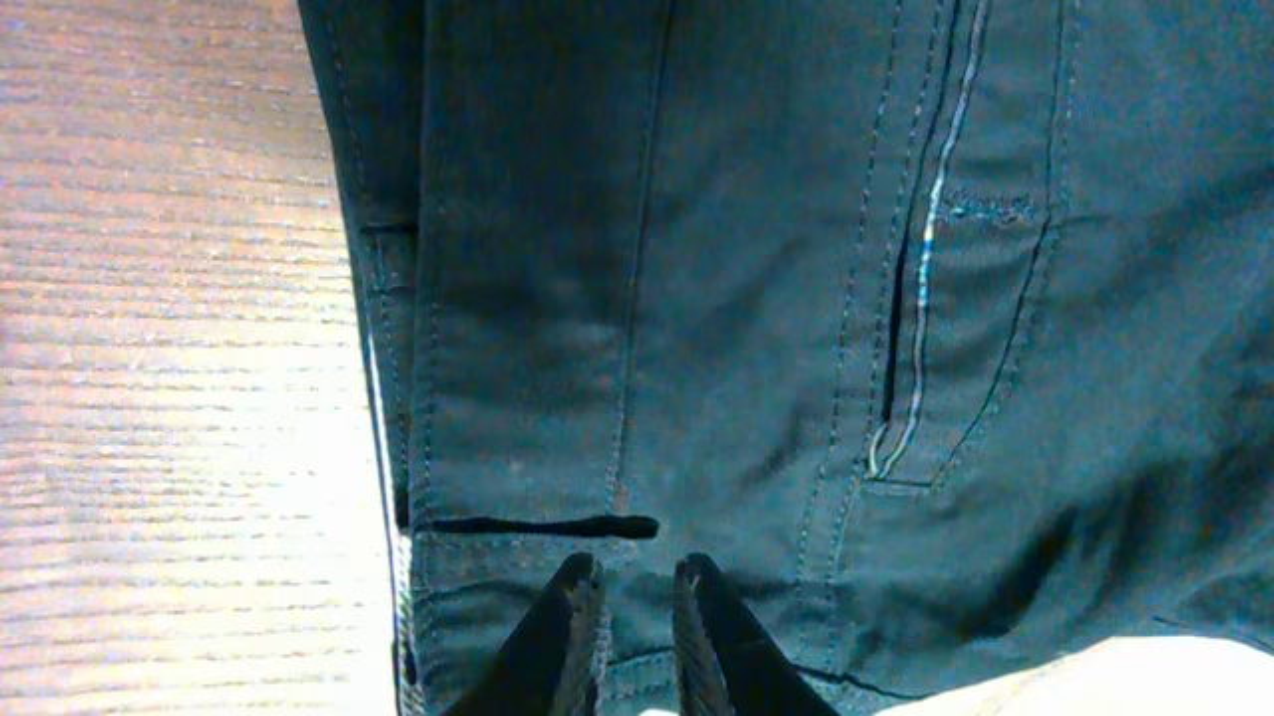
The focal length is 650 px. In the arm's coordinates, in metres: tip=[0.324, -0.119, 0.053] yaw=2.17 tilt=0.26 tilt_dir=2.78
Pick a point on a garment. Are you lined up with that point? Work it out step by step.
Garment: at (767, 235)
Spot straight below the gripper: (584, 431)
Gap right in the picture: about 0.042 m
Gap up in the picture: about 0.044 m
Picture right, in the arm's axes = (cos(yaw), sin(yaw)) = (cos(2.17), sin(2.17)) = (-0.564, 0.826)
Picture up, in the arm's axes = (-sin(yaw), cos(yaw)) = (-0.826, -0.564)
Move = gap right * picture right + gap up * picture up = 0.042 * (-0.564, 0.826) + 0.044 * (-0.826, -0.564) = (-0.060, 0.010) m
Target = tip + move = (0.324, -0.119) + (-0.060, 0.010) = (0.264, -0.109) m
Distance to move = sqrt((-0.060)^2 + 0.010^2) = 0.061 m
Lined up (within 0.02 m)? 0.061 >= 0.02, so no
